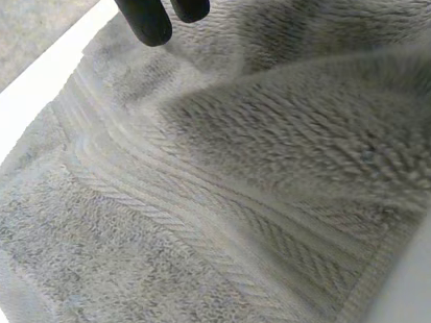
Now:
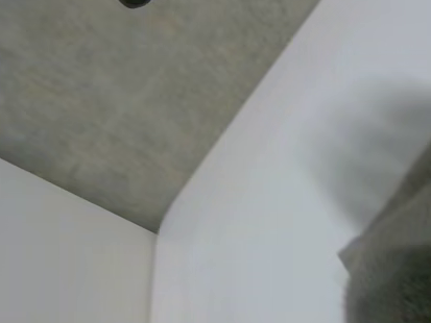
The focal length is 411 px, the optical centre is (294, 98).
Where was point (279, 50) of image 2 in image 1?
[32, 58]
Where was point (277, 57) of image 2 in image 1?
[29, 65]
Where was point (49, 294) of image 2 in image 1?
out of view
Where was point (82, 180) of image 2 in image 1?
out of view
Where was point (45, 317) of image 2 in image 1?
out of view
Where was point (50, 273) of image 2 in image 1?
out of view
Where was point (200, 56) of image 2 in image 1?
out of view
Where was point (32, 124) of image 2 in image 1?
out of view
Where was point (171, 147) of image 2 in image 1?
out of view
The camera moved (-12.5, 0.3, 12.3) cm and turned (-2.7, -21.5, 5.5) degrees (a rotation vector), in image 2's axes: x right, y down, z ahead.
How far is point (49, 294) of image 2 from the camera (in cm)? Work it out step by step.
Match in image 1: out of view, so can't triangulate
Depth by eye ≈ 38.0 cm
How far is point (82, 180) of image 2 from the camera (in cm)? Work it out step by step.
Match in image 1: out of view, so can't triangulate
Depth by eye ≈ 54.9 cm
